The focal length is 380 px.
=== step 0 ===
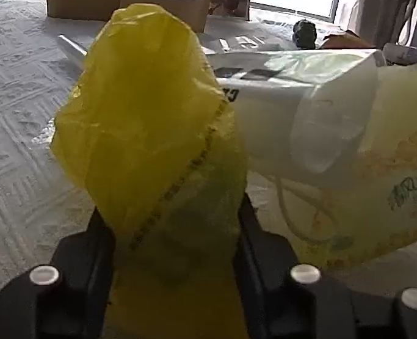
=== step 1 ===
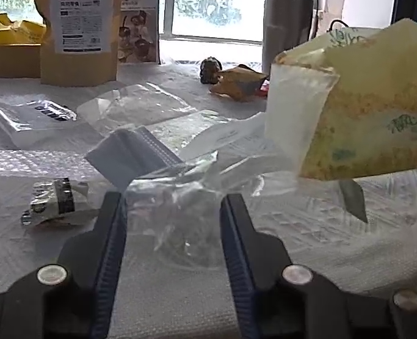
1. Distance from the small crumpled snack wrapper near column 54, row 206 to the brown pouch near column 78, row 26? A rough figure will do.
Straight line: 36 cm.
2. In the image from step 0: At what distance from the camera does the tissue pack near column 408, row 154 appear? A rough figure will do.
That's 16 cm.
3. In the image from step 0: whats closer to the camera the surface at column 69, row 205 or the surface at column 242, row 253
The nearer one is the surface at column 242, row 253.
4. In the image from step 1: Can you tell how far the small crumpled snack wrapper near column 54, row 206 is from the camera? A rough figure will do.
I'd say 24 cm.
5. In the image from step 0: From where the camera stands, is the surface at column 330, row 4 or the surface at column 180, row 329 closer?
The surface at column 180, row 329, by the look of it.
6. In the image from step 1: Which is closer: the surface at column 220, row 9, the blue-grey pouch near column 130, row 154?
The blue-grey pouch near column 130, row 154, by the look of it.
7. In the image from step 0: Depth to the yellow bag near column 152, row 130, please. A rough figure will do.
Roughly 10 cm.
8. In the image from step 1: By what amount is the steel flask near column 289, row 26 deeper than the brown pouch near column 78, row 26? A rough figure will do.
Something like 9 cm.
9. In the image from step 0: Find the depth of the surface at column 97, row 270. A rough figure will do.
Maybe 9 cm.
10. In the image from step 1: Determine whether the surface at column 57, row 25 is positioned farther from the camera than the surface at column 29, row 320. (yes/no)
Yes
